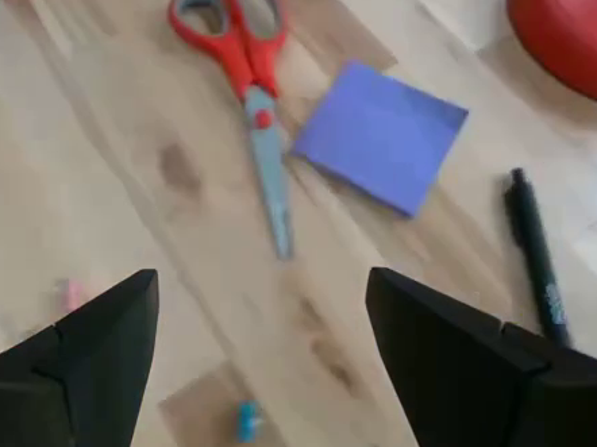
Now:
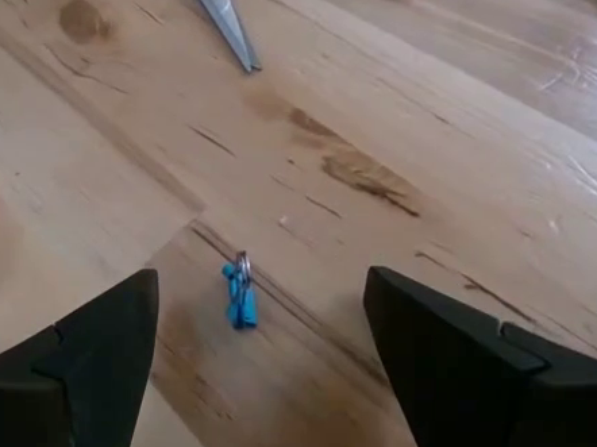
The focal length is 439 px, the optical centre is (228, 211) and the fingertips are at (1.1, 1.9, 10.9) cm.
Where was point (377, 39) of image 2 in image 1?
[371, 256]
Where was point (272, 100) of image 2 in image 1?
[293, 287]
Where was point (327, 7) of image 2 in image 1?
[346, 217]
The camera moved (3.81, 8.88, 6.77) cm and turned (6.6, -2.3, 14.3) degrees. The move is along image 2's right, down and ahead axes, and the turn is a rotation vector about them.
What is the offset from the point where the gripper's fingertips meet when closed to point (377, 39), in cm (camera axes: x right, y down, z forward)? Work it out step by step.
Same point in image 1: (371, 256)
Lens distortion: small
With the camera's turn undone = (371, 256) rotated by (-6.6, 2.3, -14.3) degrees = (406, 268)
Disparity in y = 268 − 39 = 229 px
Pixels from centre = 268 − 211 = 57 px
Depth = (focal length × move down − pixels from centre × move ahead) ÷ disparity = (439 × 8.88 − 57 × 6.77) ÷ 229 = (3898.32 − 385.89) ÷ 229 = 3512.43 ÷ 229 = 15.3 cm
Right of the camera = (x − centre x) × depth ÷ focal length = (377 − 228) × 15.3 ÷ 439 = 5.2 cm
Down from the camera = (y − centre y) × depth ÷ focal length = (39 − 211) × 15.3 ÷ 439 = -6.0 cm
From the fingertips = (right, down, depth) − fingertips = (5.2, -6.0, 15.3) − (1.1, 1.9, 10.9) = (4.1, -7.9, 4.4) cm
Is that point where the fingertips would close? no
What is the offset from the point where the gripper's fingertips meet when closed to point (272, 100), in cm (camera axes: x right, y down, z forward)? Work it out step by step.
Same point in image 1: (293, 287)
Lens distortion: small
With the camera's turn undone = (293, 287) rotated by (-6.6, 2.3, -14.3) degrees = (337, 319)
Disparity in y = 319 − 100 = 219 px
Pixels from centre = 319 − 211 = 108 px
Depth = (focal length × move down − pixels from centre × move ahead) ÷ disparity = (439 × 8.88 − 108 × 6.77) ÷ 219 = (3898.32 − 731.16) ÷ 219 = 3167.16 ÷ 219 = 14.5 cm
Right of the camera = (x − centre x) × depth ÷ focal length = (272 − 228) × 14.5 ÷ 439 = 1.5 cm
Down from the camera = (y − centre y) × depth ÷ focal length = (100 − 211) × 14.5 ÷ 439 = -3.7 cm
From the fingertips = (right, down, depth) − fingertips = (1.5, -3.7, 14.5) − (1.1, 1.9, 10.9) = (0.4, -5.6, 3.6) cm
Is that point where the fingertips would close? no
